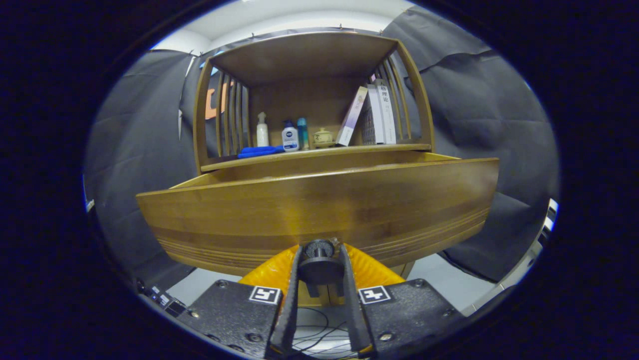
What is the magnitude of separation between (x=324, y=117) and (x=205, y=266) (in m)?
0.641

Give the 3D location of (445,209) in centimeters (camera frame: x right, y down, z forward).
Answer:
(13.5, 3.5, 13.9)

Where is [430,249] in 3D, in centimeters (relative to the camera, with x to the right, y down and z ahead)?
(13.2, 9.6, 15.0)

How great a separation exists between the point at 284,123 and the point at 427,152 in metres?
0.499

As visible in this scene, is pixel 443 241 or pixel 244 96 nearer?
pixel 443 241

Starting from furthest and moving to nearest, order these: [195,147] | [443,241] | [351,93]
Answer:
1. [351,93]
2. [195,147]
3. [443,241]

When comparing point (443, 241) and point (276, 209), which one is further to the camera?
point (443, 241)

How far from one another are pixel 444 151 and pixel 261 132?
36.61 inches

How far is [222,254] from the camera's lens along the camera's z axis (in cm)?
13.9

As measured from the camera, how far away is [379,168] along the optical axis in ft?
0.409

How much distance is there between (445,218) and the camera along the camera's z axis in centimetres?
14.2

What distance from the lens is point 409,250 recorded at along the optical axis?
148 millimetres

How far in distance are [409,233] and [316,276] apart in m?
0.107

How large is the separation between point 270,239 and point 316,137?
18.60 inches

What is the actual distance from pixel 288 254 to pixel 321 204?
0.057m

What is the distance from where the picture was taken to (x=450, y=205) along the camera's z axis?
13.8cm

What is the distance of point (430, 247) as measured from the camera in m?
0.150

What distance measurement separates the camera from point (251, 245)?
138 millimetres

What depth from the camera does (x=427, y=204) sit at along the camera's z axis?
0.444 ft

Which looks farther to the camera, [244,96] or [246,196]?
[244,96]

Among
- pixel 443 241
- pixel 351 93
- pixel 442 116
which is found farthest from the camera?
pixel 442 116

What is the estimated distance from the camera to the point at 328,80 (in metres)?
0.543

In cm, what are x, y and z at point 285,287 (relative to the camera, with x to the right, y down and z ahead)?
(-2.3, 7.2, 7.4)
